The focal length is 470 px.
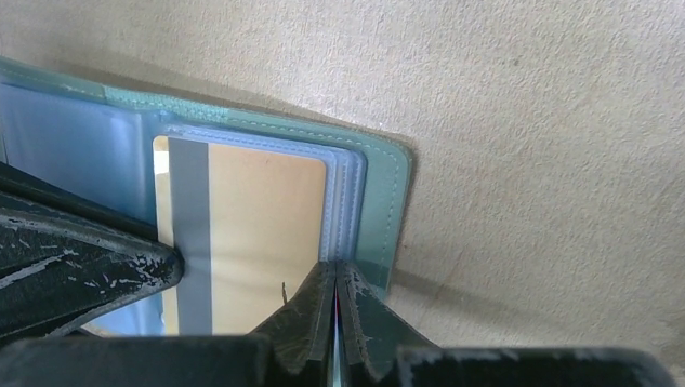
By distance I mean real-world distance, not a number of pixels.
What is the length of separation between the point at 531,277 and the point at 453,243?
24mm

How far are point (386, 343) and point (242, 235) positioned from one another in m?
0.082

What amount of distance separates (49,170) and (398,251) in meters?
0.128

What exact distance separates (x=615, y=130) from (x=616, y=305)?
0.050 meters

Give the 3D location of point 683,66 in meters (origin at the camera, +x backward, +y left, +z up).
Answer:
(-0.103, -0.076, 0.028)

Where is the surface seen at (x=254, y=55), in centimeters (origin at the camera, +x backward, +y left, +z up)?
(-14.3, 2.7, 4.2)

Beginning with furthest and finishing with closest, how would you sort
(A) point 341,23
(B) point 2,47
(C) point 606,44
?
1. (B) point 2,47
2. (A) point 341,23
3. (C) point 606,44

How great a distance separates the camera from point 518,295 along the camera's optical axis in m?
0.139

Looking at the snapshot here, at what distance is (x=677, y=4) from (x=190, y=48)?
0.132 metres

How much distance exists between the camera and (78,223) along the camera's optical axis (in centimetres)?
13.5

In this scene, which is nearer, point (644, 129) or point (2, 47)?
point (644, 129)

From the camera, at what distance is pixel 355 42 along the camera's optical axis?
0.130m

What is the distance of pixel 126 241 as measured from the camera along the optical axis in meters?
0.142

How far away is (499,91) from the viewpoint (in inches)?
4.73

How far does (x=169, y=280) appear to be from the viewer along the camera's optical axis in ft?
0.504

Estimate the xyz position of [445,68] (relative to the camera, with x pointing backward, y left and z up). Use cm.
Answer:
(-12.3, -2.7, 3.3)

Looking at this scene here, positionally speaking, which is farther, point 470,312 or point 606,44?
point 470,312

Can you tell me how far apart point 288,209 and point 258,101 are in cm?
3.6

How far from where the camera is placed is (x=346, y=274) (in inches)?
4.91

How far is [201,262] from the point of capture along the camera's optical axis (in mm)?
158

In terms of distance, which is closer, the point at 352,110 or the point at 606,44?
the point at 606,44

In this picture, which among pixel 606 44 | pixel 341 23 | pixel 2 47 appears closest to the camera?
pixel 606 44

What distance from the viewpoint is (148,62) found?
0.524ft
